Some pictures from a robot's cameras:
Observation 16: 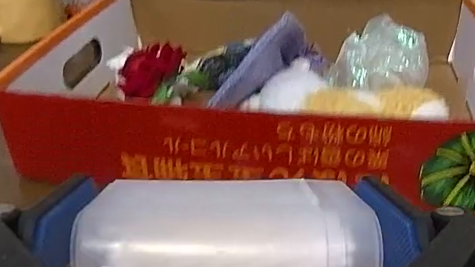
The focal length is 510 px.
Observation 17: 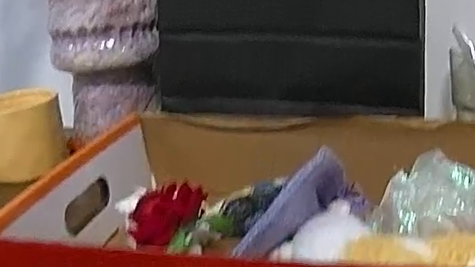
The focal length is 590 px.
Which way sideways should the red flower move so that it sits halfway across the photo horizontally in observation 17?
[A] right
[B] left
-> A
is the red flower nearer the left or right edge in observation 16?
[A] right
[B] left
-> B
